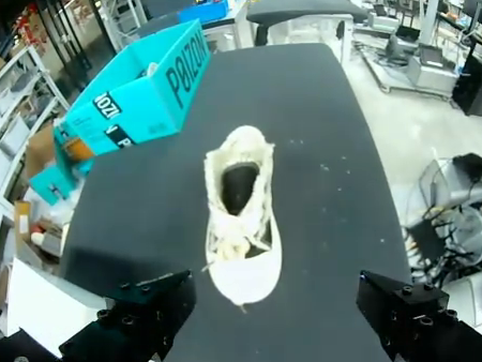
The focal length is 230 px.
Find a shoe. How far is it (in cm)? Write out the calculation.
Position in the image: (243, 254)
Opposite edges: (209, 216), (273, 215)
Apparent size = sqrt((273 - 209)^2 + (216 - 215)^2) = 64 px
Real size ≈ 7.4 cm
Distance = focal length * real size / apparent size = 230 * 7.4 / 64 = 26.6 cm
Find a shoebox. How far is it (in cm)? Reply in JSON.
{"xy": [130, 105], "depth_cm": 36.3}
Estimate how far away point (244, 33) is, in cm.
118.6
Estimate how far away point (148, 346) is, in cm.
5.3
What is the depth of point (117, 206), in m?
0.377
